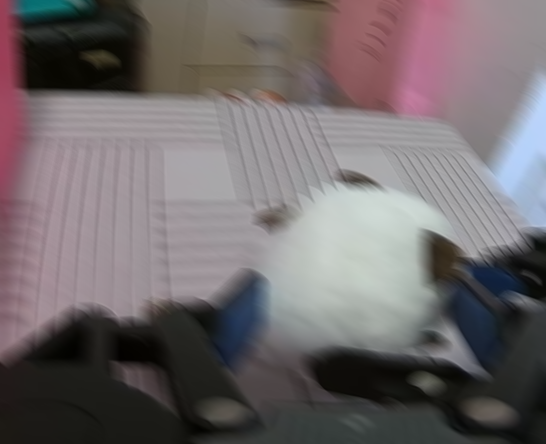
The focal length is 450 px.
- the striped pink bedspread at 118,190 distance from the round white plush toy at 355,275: 0.18m.
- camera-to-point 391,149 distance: 0.36m.
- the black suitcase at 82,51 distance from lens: 0.71m.
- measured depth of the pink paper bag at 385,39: 0.69m.
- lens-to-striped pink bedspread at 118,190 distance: 0.26m.
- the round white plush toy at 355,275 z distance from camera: 0.14m.
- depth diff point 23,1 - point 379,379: 0.50m.
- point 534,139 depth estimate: 0.55m.
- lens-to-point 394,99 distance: 0.68m.
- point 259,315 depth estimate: 0.15m.
